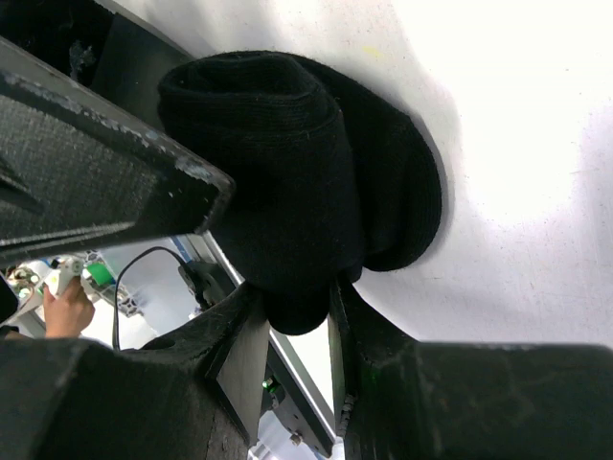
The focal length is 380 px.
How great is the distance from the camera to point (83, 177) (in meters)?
0.065

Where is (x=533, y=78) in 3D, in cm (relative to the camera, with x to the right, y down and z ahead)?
(4.4, -3.0, 7.5)

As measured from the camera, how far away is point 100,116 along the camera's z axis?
0.200ft

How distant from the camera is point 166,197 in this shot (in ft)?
0.222

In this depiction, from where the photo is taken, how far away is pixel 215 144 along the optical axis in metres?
0.083

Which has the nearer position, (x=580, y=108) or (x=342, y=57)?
(x=580, y=108)

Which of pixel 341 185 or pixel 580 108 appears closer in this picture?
pixel 580 108

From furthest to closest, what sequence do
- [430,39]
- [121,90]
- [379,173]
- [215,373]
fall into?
[121,90] > [379,173] > [430,39] > [215,373]

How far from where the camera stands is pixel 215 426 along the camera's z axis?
0.067m

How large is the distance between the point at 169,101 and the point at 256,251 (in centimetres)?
4.4

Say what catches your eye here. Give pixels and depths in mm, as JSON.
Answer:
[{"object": "black sock", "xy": [288, 163], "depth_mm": 87}]

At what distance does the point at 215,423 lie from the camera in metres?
0.066

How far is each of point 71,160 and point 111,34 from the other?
3.62 inches

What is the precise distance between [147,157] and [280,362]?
0.252 meters

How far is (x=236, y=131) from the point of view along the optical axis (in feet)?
0.268

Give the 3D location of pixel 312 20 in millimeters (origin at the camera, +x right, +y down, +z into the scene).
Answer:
(0, -57, 102)

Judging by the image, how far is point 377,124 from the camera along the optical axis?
0.325ft

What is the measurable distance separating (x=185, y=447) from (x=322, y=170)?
63 millimetres
